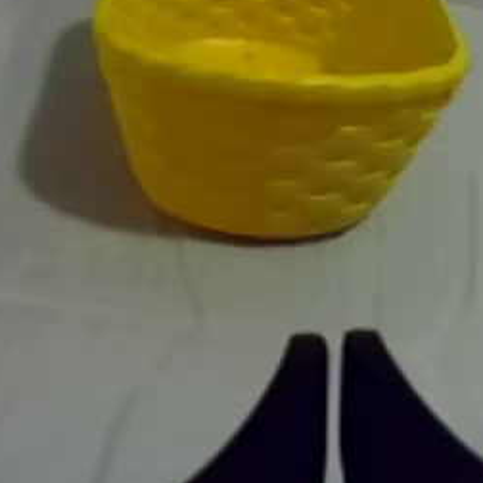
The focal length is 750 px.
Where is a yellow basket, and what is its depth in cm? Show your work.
Pixel: (282, 150)
Edges: (96, 31), (440, 110)
Apparent span = sqrt((440 - 96)**2 + (110 - 31)**2) = 353 px
Actual span ~ 17.1 cm
Distance from the camera = focal length * actual span / apparent span = 750 * 17.1 / 353 = 36.3 cm
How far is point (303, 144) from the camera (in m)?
0.347
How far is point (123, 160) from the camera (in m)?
0.430
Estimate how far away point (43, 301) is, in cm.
33.9
